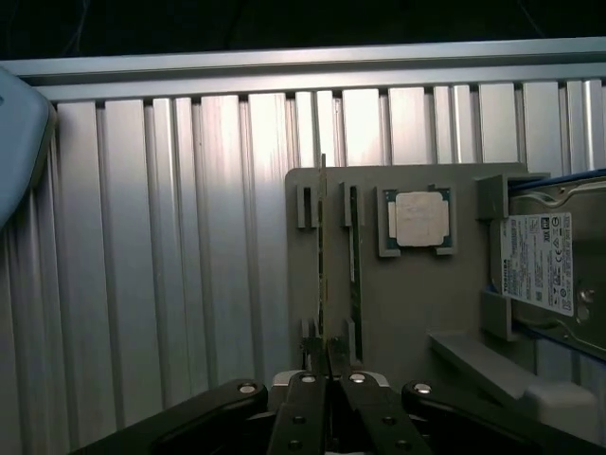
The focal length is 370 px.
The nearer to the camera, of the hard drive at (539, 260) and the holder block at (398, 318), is the hard drive.
